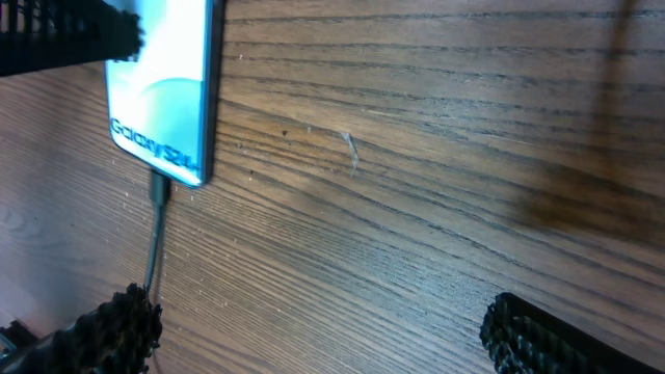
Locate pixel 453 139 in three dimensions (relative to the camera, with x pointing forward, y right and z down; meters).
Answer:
(0.115, 0.042, -0.016)

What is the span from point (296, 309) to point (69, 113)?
0.20 meters

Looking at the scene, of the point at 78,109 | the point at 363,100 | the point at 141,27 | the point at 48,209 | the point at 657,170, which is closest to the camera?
the point at 657,170

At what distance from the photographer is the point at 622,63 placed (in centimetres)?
8.8

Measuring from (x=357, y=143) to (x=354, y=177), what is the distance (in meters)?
0.01

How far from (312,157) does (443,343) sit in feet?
0.32

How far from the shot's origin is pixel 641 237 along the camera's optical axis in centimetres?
9.8

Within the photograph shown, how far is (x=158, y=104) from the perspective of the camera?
169mm

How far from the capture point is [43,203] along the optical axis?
29.7 centimetres

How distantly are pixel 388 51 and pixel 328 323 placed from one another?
13.1 cm

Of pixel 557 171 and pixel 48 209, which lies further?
pixel 48 209

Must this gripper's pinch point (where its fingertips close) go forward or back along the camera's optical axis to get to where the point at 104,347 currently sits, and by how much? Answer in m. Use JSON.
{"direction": "back", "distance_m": 0.023}

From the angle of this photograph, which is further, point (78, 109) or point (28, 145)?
point (28, 145)

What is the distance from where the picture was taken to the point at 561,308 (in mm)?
115

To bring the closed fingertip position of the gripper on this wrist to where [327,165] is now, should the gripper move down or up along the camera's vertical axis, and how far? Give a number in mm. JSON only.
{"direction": "up", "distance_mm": 43}

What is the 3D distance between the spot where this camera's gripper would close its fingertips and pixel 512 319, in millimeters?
48

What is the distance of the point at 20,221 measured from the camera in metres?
0.34

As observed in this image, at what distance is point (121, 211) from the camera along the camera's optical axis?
0.24 meters

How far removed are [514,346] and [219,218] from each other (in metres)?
0.15

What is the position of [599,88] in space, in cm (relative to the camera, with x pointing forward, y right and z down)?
(9.2, 7.5, -2.7)

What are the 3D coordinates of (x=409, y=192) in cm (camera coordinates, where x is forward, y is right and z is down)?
(12.9, 3.1, 0.3)

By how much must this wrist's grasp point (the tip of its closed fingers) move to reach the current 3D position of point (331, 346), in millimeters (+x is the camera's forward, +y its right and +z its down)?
(81, 1, 49)

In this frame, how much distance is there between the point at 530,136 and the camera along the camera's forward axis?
10.4 centimetres

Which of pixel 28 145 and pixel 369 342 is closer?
pixel 369 342

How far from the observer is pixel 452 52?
0.350ft

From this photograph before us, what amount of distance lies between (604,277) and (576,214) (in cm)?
2.3

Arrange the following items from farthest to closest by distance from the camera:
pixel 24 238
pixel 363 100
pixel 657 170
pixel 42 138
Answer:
pixel 24 238 → pixel 42 138 → pixel 363 100 → pixel 657 170
